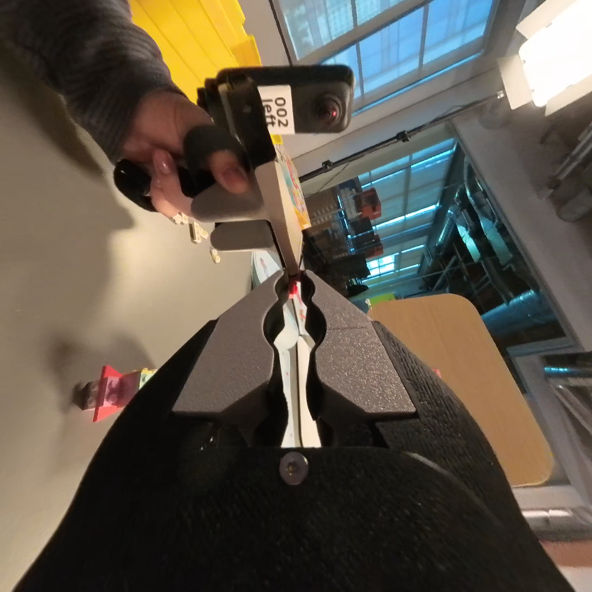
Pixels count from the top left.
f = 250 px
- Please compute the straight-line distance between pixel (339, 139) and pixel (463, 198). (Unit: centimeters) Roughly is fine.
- I'd say 230 cm.
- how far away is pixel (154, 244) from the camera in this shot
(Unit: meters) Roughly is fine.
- Its depth is about 0.23 m.
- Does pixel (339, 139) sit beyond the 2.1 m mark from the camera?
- yes
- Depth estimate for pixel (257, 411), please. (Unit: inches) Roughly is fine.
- That's 3 in.
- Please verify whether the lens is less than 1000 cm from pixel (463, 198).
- yes
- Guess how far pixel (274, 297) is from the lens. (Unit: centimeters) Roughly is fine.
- Around 11 cm.
